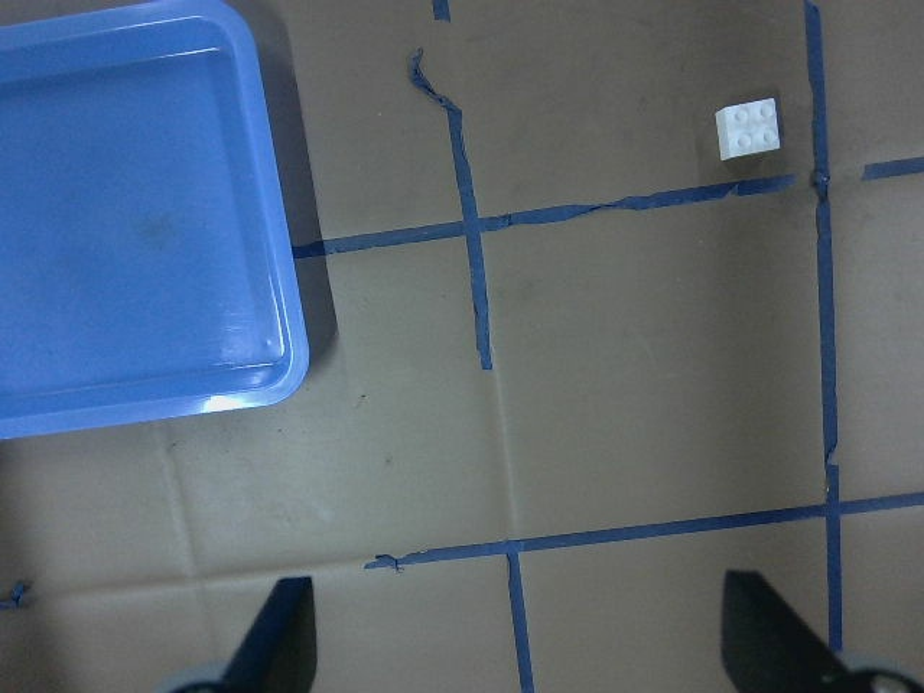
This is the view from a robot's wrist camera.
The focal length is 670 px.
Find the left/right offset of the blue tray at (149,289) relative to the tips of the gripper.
Left 23.7 cm.
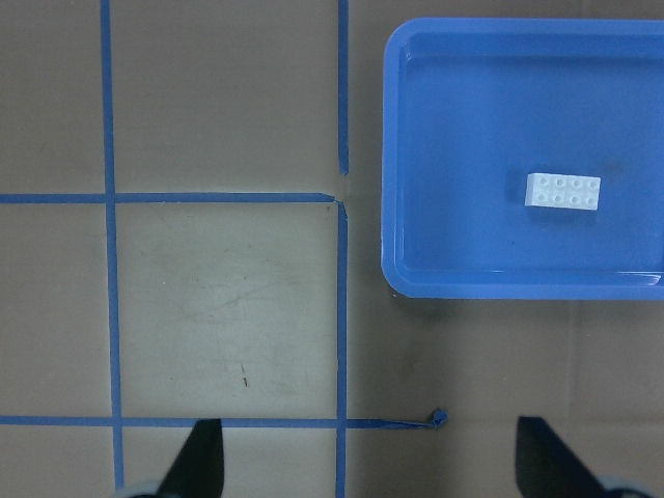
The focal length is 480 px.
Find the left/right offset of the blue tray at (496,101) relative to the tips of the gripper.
Right 15.1 cm.
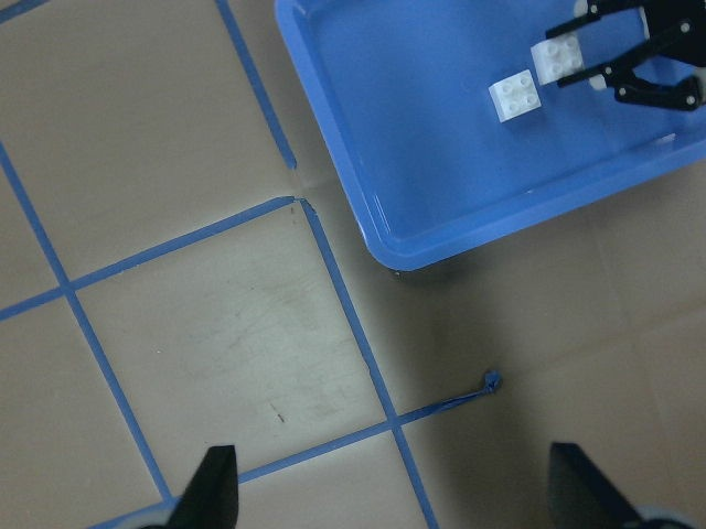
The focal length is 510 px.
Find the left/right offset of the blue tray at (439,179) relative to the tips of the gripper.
Right 6.5 cm.
